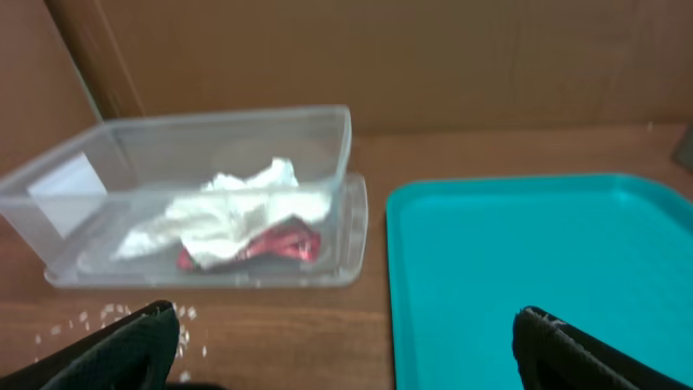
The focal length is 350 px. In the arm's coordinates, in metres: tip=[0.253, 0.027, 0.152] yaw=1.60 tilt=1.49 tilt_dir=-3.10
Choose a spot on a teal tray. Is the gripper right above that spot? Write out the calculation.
Teal tray: pixel (566, 244)
Where the gripper would land: below the image
Error right in the image ~ 0.199 m
Error up in the image ~ 0.201 m
Image right, in the arm's axes = (cos(yaw), sin(yaw)) = (cos(1.60), sin(1.60)) = (-0.029, 1.000)
Image up, in the arm's axes = (-sin(yaw), cos(yaw)) = (-1.000, -0.029)
Move = error right * image right + error up * image up = 0.199 * (-0.029, 1.000) + 0.201 * (-1.000, -0.029) = (-0.207, 0.193) m
Goal = tip + move = (0.253, 0.027) + (-0.207, 0.193) = (0.046, 0.220) m
Length of the move = sqrt((-0.207)**2 + 0.193**2) = 0.283 m
Lined up (within 0.02 m)? 0.283 >= 0.02, so no
